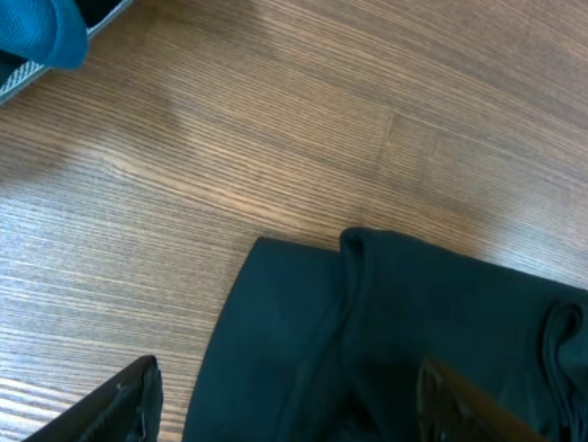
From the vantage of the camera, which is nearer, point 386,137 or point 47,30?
point 47,30

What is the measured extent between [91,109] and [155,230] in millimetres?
75

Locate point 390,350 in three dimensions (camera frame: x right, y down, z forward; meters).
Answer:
(0.065, 0.087, 0.284)

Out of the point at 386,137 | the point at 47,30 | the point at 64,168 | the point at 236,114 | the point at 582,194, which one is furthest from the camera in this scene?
the point at 582,194

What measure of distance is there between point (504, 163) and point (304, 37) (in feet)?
0.577

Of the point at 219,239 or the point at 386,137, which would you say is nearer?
the point at 219,239

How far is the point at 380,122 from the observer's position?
289mm

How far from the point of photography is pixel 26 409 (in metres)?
0.225

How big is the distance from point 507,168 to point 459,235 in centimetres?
6.7

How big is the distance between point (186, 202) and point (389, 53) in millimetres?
170

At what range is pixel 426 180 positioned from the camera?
0.299 metres

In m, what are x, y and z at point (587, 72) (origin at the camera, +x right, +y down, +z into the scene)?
(0.239, -0.121, 0.345)

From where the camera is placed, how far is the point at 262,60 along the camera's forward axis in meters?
0.264

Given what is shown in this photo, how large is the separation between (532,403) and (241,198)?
26.7 centimetres

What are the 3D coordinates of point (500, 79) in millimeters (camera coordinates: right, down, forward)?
(155, -106, 319)

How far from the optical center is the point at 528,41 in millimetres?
327

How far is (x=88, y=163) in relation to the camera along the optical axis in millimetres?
235

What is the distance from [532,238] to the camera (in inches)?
12.91

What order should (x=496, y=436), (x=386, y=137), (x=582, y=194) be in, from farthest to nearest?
(x=582, y=194)
(x=386, y=137)
(x=496, y=436)

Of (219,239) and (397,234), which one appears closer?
(219,239)

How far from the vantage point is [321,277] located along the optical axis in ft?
0.890

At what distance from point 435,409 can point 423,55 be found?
272 mm

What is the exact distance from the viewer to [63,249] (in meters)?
0.231
